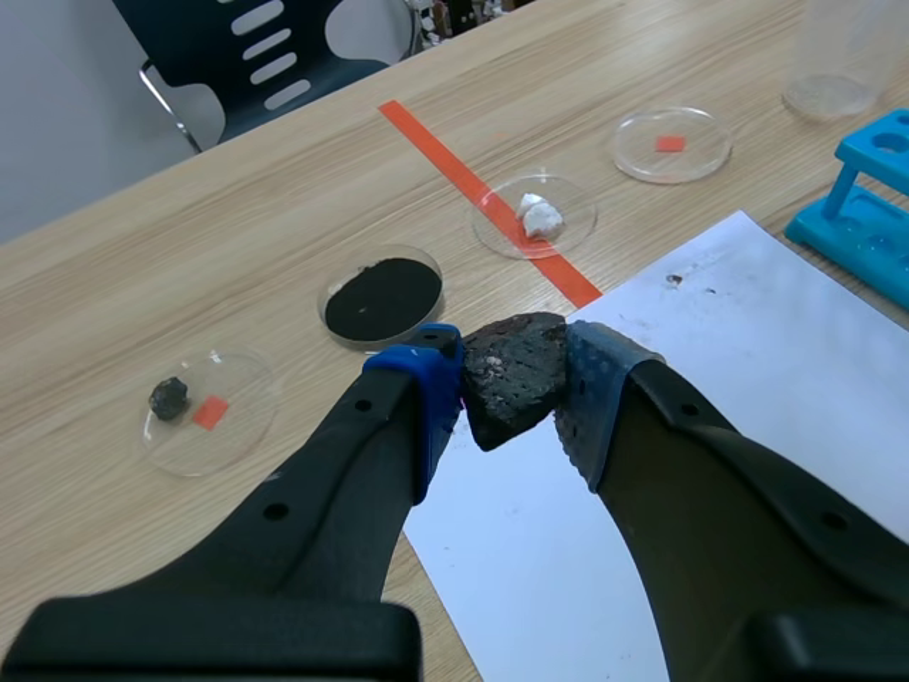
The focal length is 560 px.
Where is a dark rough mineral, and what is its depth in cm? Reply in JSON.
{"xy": [513, 377], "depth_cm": 13.4}
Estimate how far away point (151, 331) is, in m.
0.41
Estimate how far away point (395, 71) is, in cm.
57.3
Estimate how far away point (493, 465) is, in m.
0.30
